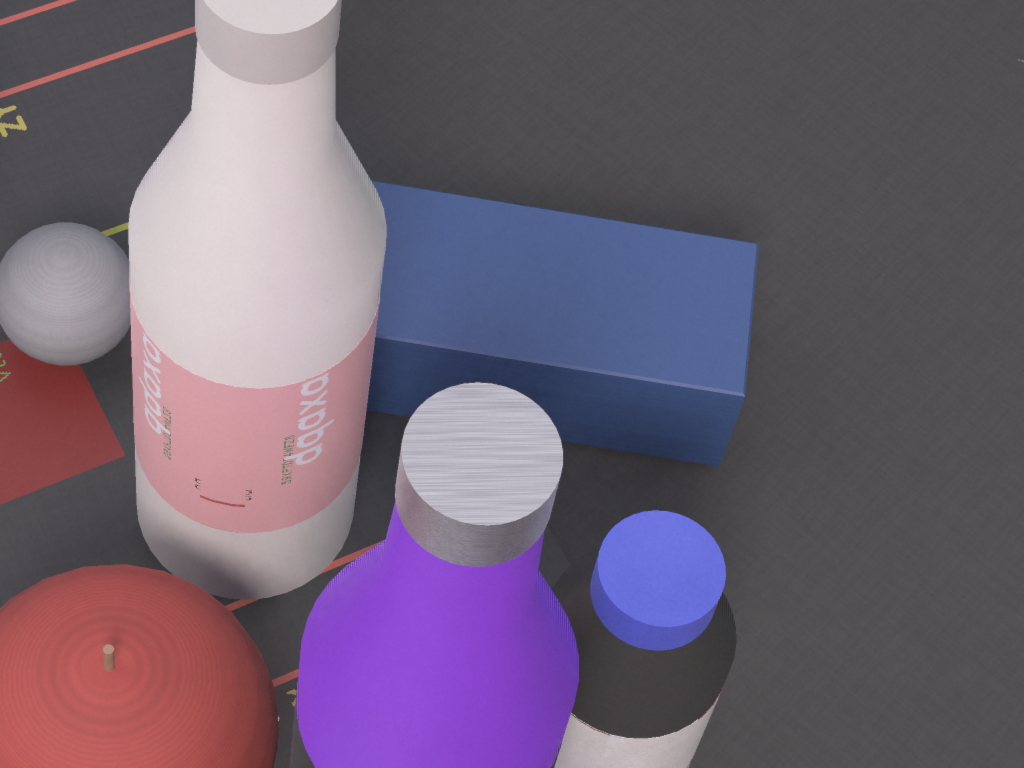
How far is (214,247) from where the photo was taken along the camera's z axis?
59.5 centimetres

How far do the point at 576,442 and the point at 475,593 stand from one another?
0.829 feet

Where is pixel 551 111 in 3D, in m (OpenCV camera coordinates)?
(0.012, -0.084, 0.825)

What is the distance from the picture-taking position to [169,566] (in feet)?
2.387

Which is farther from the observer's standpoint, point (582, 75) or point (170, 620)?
point (582, 75)

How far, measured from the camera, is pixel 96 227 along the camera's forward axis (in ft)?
2.570

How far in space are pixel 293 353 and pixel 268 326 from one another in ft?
0.044

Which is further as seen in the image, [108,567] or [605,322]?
[605,322]

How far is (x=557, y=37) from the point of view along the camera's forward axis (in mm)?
840

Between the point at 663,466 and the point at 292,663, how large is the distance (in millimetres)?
123

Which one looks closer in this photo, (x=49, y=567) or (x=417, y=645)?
(x=417, y=645)

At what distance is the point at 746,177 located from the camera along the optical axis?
82.0 cm

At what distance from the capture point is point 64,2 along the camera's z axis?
2.700ft

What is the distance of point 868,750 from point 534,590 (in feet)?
0.731

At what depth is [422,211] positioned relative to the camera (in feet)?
2.454

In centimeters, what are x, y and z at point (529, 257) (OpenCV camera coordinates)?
(0.5, -3.5, 74.4)

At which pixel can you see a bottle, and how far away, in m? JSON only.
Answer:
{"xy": [254, 308], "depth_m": 0.605}

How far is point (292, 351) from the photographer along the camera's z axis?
0.618 m
